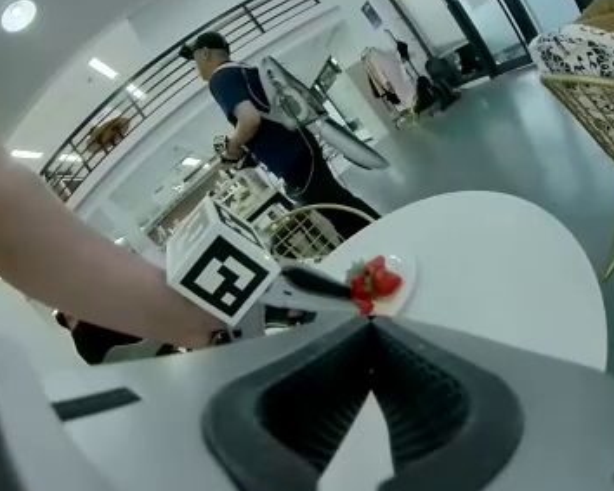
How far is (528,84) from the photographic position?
5.821 ft

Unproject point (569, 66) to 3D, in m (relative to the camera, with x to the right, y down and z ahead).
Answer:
(0.363, -0.245, 0.195)

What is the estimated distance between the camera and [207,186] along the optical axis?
446.9cm

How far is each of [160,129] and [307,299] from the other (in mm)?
4771

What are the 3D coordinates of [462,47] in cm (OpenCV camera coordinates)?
(211.0, -282.0, 263.2)

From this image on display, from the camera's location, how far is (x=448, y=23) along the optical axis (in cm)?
249.2

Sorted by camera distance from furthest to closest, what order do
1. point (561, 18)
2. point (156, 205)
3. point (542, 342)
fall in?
1. point (156, 205)
2. point (561, 18)
3. point (542, 342)

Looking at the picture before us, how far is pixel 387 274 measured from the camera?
1.030 feet

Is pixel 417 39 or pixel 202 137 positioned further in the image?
pixel 202 137

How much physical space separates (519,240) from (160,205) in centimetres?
497.0

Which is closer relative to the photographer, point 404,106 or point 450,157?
point 450,157

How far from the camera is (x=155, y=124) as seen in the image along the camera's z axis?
384.4 cm

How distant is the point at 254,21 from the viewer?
11.984ft

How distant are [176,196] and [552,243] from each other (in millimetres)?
4907

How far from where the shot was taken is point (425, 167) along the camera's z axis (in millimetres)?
2383

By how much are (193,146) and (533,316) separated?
191.17 inches

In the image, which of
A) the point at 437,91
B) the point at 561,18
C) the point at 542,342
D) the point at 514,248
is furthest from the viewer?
the point at 437,91

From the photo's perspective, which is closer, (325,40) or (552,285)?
(552,285)

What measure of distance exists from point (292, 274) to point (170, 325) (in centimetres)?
13.4

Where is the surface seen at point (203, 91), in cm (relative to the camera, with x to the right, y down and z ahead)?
(-181.4, -241.5, 388.8)

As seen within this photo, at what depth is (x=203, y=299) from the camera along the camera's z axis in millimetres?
217

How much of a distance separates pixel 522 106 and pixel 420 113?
6.719ft

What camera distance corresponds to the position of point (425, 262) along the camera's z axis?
0.311 metres
